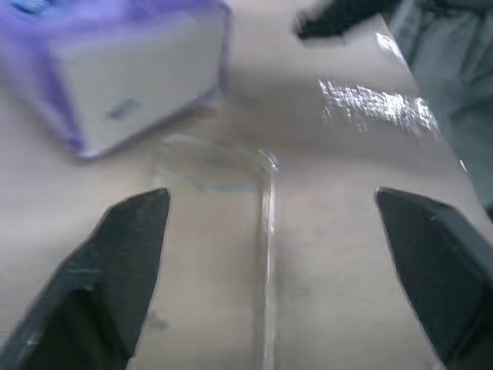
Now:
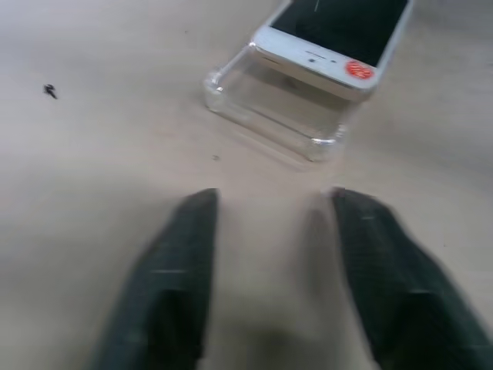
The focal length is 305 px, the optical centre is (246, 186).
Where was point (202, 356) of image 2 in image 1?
on the gripper
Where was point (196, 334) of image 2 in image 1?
on the gripper
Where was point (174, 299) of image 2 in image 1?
on the gripper
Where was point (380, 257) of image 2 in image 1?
on the gripper
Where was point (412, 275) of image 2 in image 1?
on the gripper
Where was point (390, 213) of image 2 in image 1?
on the gripper
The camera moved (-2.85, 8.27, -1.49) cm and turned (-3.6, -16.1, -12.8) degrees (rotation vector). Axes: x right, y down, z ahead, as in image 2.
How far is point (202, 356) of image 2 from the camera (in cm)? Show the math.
Match in image 1: it moves with the camera, so can't triangulate
Depth by eye: about 7.7 cm
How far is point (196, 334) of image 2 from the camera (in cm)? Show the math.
Match in image 1: it moves with the camera, so can't triangulate
Depth by eye: about 7.1 cm
